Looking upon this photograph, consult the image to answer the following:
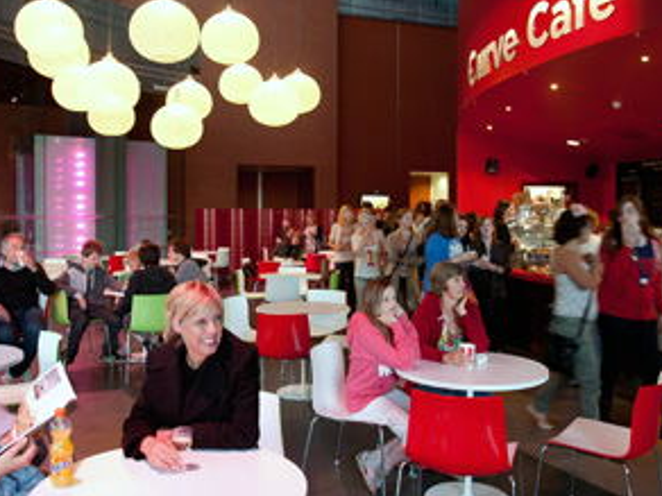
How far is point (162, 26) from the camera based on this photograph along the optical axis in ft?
15.1

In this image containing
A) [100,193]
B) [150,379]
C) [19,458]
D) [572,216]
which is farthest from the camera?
[100,193]

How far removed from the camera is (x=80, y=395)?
6.02 meters

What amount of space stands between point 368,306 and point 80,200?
9.36m

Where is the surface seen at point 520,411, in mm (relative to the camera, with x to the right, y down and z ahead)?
(1535, 1321, 5567)

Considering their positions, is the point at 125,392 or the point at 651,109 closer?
the point at 125,392

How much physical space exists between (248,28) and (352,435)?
3092 millimetres

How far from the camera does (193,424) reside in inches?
97.3

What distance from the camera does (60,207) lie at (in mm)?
11533

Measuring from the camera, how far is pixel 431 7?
16.6 meters

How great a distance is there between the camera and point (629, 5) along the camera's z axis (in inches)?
193

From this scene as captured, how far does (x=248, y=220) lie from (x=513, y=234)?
7621 mm

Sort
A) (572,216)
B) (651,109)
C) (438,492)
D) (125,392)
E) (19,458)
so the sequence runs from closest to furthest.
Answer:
(19,458), (438,492), (572,216), (125,392), (651,109)

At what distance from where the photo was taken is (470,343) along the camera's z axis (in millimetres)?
4035

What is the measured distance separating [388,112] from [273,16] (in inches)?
137

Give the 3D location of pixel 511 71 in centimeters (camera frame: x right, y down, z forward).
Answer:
(183, -180, 690)

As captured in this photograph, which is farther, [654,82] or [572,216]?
[654,82]

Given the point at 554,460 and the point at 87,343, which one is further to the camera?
the point at 87,343

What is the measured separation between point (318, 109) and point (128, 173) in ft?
14.8

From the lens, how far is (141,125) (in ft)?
43.8

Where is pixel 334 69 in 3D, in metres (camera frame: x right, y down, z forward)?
(0.08, -4.03, 15.26)

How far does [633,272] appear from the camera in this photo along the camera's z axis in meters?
4.92

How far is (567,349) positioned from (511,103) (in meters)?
4.44
